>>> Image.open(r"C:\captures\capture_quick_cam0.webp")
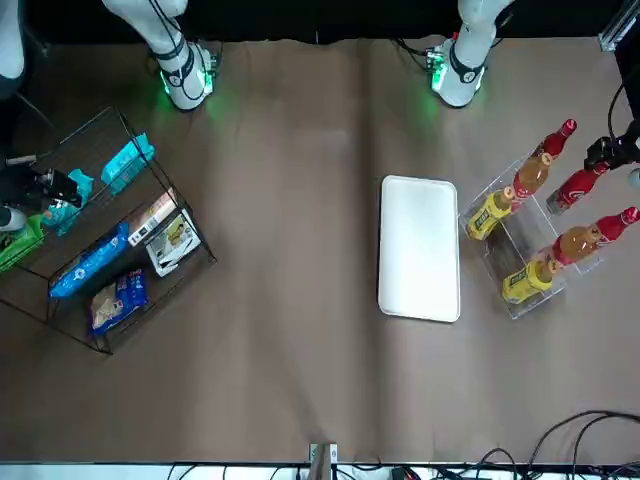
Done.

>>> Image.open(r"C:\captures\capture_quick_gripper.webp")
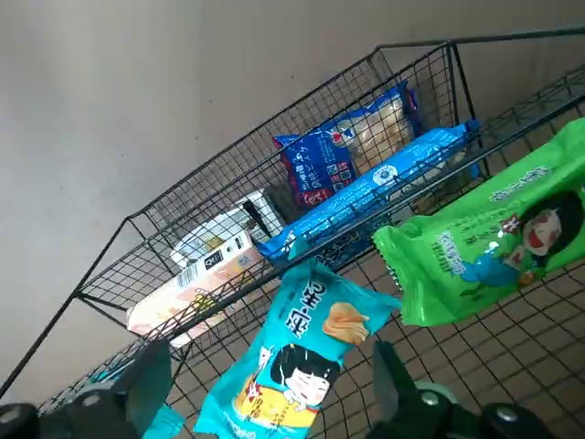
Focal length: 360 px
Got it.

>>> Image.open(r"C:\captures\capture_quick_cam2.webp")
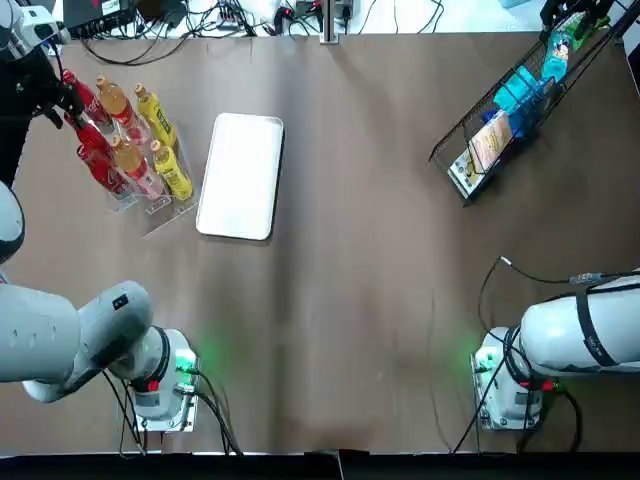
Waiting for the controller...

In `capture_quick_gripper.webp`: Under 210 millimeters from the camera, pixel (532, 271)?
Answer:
Yes.
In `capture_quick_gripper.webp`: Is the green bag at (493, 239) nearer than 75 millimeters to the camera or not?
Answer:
No.
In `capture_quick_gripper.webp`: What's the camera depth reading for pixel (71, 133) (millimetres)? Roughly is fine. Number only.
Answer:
517
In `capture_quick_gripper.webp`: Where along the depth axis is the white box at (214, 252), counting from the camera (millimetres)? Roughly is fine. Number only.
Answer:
353
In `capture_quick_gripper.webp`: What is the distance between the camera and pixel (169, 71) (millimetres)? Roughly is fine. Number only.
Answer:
496
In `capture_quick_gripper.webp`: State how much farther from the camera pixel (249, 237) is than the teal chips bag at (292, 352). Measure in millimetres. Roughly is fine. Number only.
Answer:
193
